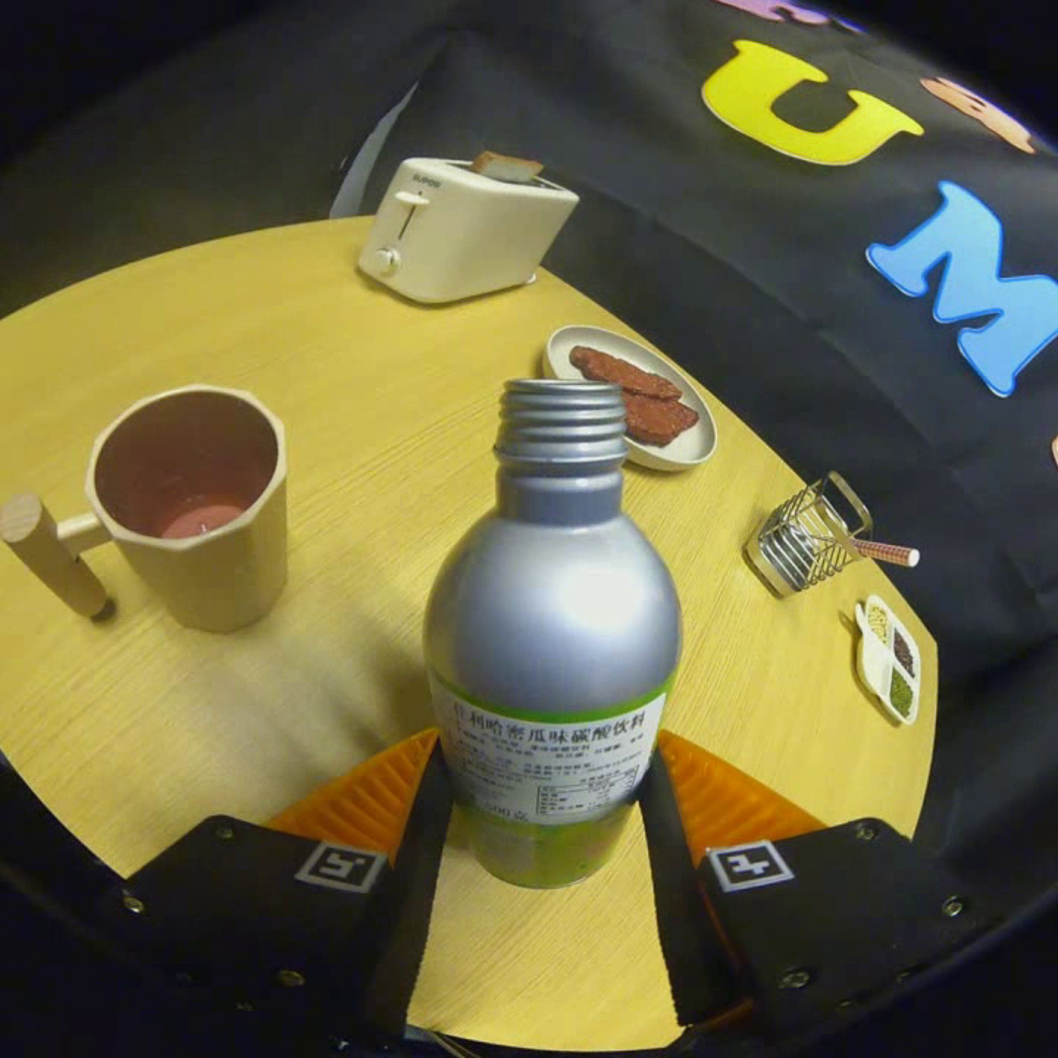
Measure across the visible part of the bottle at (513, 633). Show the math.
Physical span ≈ 5.4 cm
Edges: (425, 633), (679, 633)
Span in pixels = 679 - 425 = 254 px
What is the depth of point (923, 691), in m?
0.441
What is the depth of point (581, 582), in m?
0.090
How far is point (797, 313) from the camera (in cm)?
54.0
